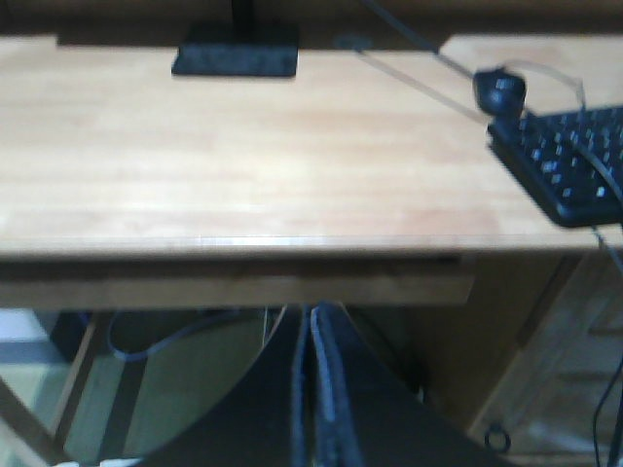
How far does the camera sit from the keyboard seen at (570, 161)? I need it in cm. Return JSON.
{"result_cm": 49.4}
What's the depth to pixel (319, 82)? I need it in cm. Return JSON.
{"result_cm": 67.1}
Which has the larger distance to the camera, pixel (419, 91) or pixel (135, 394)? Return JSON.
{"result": "pixel (135, 394)"}
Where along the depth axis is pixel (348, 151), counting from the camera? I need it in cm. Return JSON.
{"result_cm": 55.4}
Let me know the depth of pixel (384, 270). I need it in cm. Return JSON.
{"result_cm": 50.1}
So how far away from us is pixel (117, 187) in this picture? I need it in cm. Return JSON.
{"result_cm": 49.9}
